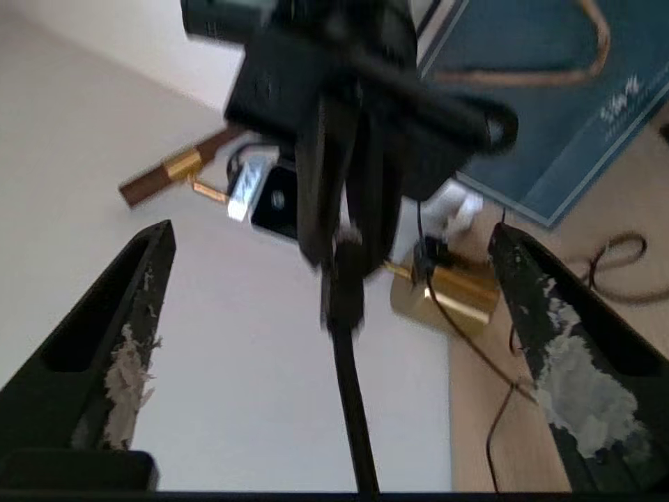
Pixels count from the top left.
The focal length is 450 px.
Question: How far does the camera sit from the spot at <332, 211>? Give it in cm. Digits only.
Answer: 15.3

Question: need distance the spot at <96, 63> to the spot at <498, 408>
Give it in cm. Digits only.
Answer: 81.6

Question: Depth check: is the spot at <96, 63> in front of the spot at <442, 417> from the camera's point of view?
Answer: no

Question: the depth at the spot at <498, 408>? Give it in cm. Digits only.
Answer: 54.6

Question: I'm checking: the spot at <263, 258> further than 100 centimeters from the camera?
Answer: no

